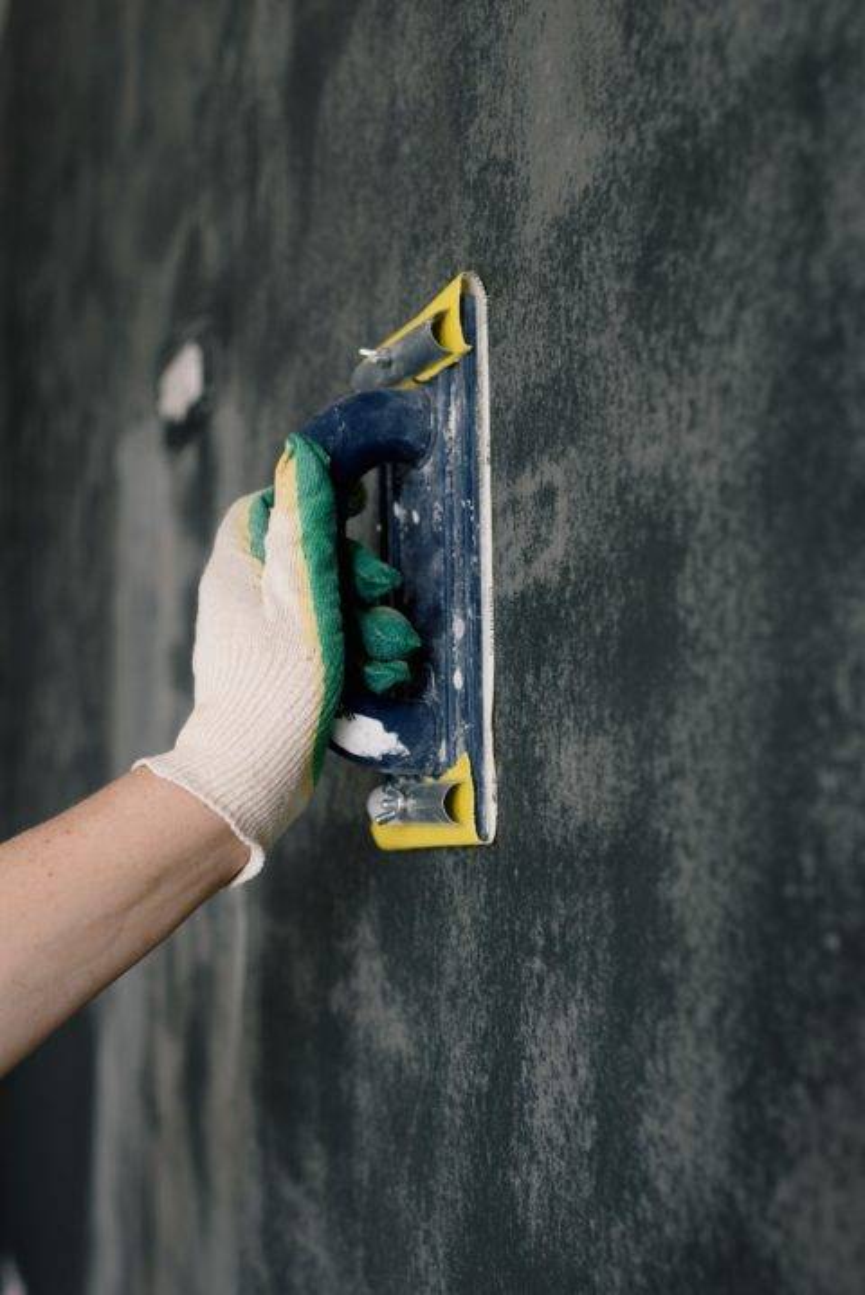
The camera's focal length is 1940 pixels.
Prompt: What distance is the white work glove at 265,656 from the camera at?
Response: 753 mm

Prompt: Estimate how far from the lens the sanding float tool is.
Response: 794 mm

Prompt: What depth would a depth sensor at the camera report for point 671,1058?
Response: 640 mm

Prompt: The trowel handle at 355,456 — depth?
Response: 786 mm

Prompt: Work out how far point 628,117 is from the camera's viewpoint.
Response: 677 mm

